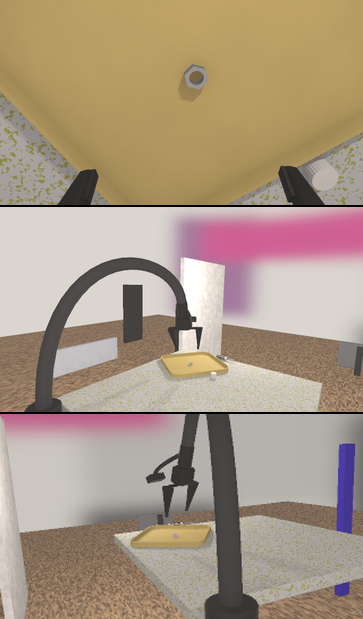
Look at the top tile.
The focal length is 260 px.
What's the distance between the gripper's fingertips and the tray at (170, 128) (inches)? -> The tray at (170, 128) is 3.5 inches away.
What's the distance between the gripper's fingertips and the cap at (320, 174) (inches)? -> The cap at (320, 174) is 6.0 inches away.
